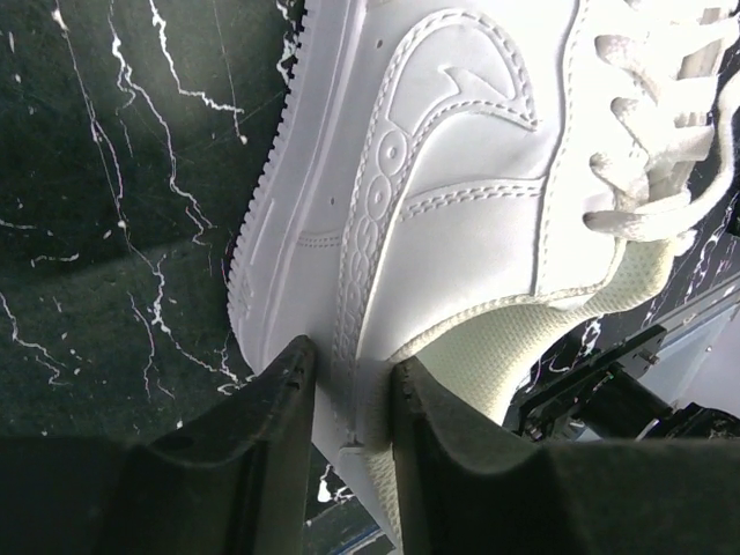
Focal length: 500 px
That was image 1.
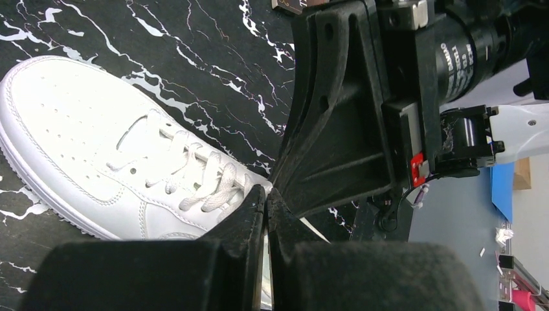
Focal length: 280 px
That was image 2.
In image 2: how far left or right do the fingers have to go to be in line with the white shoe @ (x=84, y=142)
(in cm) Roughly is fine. Left: 11 centimetres
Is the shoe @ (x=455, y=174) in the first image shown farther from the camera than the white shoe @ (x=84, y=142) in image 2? Nope
